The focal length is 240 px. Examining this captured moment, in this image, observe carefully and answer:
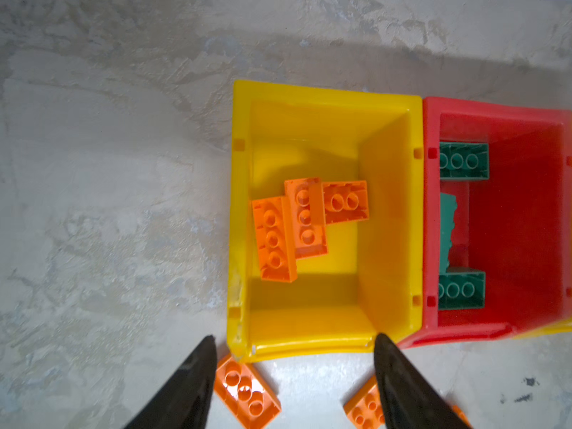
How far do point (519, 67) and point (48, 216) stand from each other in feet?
1.533

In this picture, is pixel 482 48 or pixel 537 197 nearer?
pixel 537 197

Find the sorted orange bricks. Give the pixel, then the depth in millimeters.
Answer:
[286,226], 180 millimeters

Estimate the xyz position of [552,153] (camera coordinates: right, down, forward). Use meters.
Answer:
(0.195, -0.042, 0.167)

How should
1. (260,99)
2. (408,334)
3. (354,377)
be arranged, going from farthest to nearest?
(354,377) → (408,334) → (260,99)

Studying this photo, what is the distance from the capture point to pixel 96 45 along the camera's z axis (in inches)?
7.75

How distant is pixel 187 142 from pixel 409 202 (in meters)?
0.180

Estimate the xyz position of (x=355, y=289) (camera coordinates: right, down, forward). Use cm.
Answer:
(6.6, 6.6, 22.7)

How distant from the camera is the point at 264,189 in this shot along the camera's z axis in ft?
0.700

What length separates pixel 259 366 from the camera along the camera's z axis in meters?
0.223

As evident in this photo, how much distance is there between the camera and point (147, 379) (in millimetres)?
210

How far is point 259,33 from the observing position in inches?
8.31

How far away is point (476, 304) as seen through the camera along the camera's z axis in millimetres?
218

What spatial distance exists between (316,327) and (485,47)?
0.313m

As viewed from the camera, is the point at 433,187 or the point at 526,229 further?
the point at 526,229

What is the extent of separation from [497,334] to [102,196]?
350 mm

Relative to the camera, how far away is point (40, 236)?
197 millimetres

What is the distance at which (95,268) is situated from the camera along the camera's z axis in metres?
0.202
